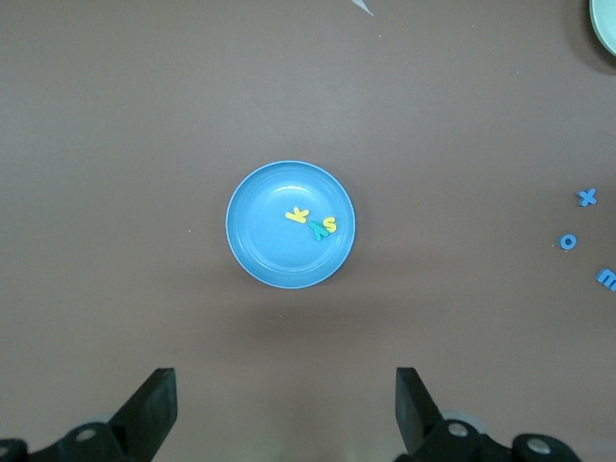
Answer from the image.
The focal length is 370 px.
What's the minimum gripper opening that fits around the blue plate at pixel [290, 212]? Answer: 7.7 in
